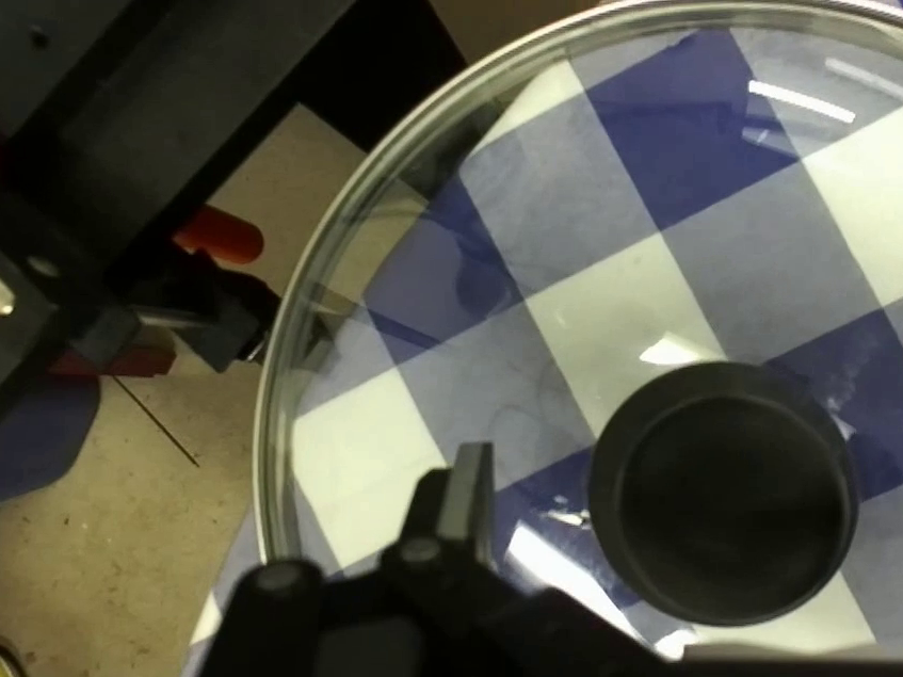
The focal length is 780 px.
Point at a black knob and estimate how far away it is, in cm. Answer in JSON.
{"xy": [724, 501], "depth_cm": 16.2}
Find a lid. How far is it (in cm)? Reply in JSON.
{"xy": [776, 187], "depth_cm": 20.7}
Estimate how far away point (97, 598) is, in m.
1.08
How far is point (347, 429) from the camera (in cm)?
23.1
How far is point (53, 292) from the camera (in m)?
0.19
